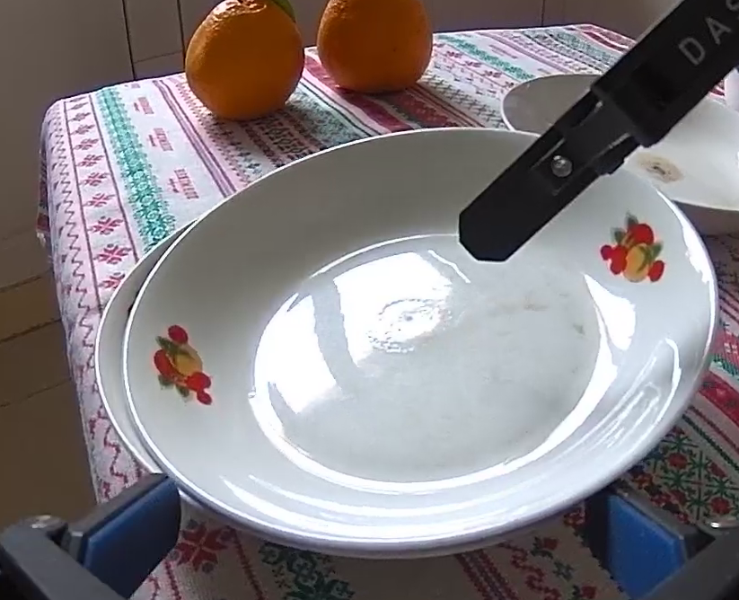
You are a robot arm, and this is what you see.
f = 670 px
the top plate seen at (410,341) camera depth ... 19.9 centimetres
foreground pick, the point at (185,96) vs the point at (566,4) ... the point at (185,96)
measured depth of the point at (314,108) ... 43.8 centimetres
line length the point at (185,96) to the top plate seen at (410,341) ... 35.0 centimetres
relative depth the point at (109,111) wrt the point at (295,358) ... 23.7 centimetres
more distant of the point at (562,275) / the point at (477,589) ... the point at (562,275)
